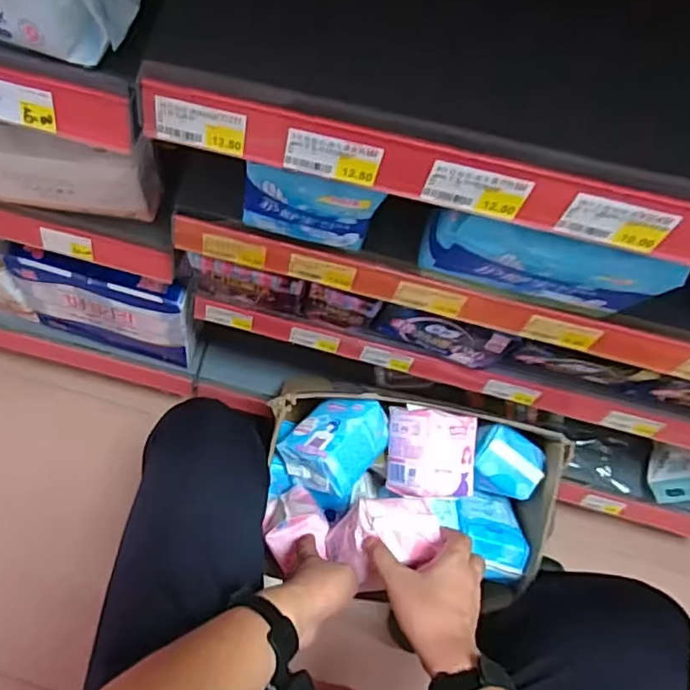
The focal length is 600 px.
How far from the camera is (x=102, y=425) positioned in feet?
3.593

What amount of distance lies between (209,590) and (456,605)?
222 millimetres

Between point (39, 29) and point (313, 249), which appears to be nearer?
point (39, 29)

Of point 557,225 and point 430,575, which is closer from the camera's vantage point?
point 557,225

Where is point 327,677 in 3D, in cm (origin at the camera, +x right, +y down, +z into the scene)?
(-3.8, 58.5, 104.4)

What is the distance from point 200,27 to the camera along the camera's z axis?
0.485 metres

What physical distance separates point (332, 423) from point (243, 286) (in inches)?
8.38

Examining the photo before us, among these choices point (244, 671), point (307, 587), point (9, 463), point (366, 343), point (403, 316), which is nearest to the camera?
point (244, 671)

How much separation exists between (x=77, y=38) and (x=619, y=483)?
3.090 feet

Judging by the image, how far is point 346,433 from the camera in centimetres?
74.1

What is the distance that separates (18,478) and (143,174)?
30.40 inches

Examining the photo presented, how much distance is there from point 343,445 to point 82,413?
24.49 inches

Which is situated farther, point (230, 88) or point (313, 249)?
point (313, 249)

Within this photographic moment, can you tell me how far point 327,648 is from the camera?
1055mm

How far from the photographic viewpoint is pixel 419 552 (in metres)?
0.642

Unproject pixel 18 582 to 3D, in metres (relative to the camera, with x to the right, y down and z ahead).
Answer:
(-0.608, 0.445, 1.010)

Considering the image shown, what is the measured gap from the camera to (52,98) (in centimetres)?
39.2

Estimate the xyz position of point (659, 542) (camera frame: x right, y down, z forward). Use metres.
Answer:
(0.498, 0.329, 1.092)

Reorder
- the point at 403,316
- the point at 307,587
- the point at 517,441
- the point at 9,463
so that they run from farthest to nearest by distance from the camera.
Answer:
the point at 9,463
the point at 517,441
the point at 403,316
the point at 307,587

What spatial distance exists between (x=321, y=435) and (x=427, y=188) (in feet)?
1.326

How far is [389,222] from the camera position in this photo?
60.3 cm

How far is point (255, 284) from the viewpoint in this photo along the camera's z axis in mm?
639

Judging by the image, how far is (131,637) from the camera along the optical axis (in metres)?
0.490
